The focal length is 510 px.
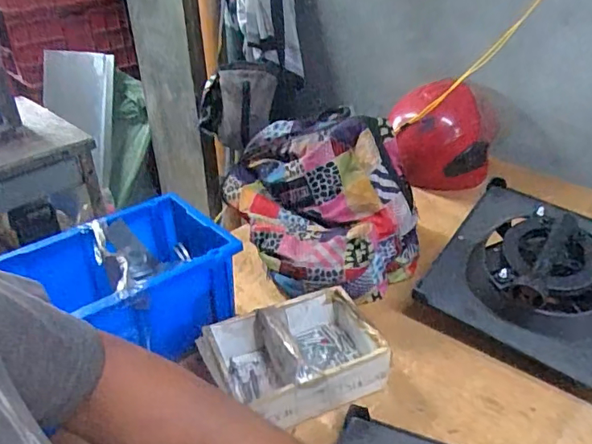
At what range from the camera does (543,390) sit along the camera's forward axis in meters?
0.700

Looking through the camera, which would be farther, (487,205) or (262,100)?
(262,100)

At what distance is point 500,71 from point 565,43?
136mm

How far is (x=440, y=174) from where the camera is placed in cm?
117.6

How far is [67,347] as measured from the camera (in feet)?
1.202

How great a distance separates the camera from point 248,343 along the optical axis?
75.4cm

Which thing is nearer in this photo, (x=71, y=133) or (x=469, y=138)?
(x=469, y=138)

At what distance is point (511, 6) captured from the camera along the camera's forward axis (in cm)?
141.7

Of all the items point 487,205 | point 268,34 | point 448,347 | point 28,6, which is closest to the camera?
point 448,347

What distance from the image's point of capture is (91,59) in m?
2.157

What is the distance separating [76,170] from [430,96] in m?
1.059

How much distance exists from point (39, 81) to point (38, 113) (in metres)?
0.643

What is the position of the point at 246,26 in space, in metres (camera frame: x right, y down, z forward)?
(-0.139, -0.548, 1.440)

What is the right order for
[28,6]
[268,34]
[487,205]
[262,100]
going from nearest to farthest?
[487,205] < [268,34] < [262,100] < [28,6]

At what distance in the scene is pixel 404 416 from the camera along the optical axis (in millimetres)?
674

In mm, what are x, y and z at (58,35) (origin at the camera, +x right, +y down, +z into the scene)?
(-1047, -820, 2259)

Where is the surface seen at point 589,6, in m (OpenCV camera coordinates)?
(0.585, -0.430, 1.020)

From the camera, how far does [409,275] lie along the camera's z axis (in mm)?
912

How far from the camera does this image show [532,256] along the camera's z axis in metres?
0.754

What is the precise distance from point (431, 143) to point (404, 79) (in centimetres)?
51.7

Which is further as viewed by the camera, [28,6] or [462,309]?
[28,6]

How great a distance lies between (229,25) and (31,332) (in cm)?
129.7

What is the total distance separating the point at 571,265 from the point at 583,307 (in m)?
0.060
